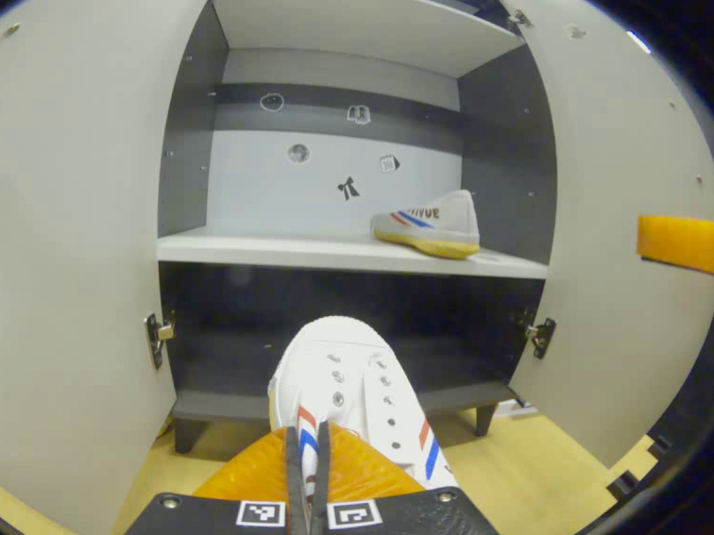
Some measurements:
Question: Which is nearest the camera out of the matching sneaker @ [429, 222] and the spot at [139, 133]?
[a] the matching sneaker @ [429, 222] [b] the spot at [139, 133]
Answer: b

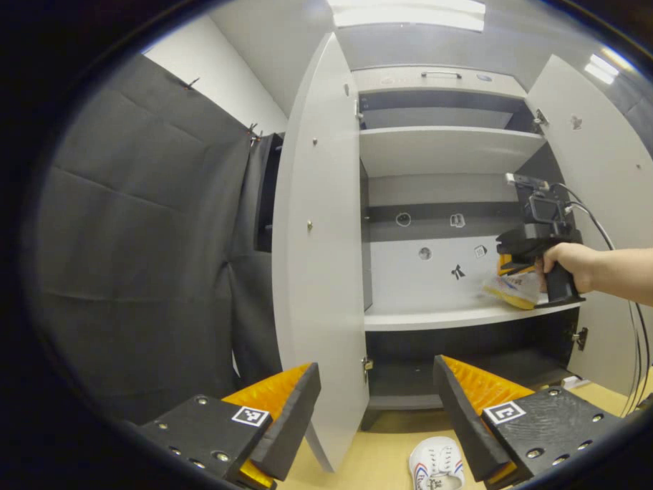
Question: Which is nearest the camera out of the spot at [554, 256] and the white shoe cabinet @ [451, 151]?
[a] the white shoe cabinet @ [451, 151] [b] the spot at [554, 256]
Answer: b

